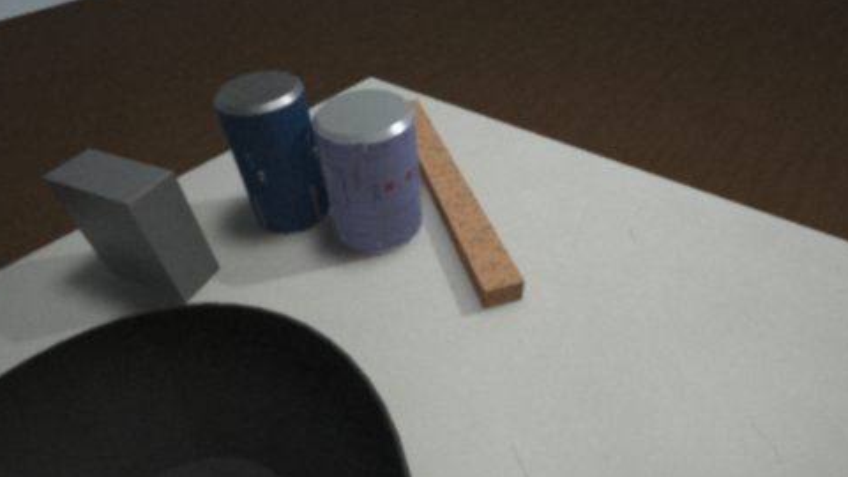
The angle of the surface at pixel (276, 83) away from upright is 90 degrees.
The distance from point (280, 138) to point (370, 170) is 7 cm.
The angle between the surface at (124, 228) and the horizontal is 90 degrees.
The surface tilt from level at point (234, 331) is 74 degrees.
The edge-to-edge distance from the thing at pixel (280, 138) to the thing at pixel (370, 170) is 1 cm.
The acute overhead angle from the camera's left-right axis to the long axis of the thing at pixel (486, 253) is 74 degrees.
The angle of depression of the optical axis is 44 degrees.
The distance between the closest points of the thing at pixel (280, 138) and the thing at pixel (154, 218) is 5 cm.
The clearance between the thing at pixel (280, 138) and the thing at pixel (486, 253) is 9 cm.
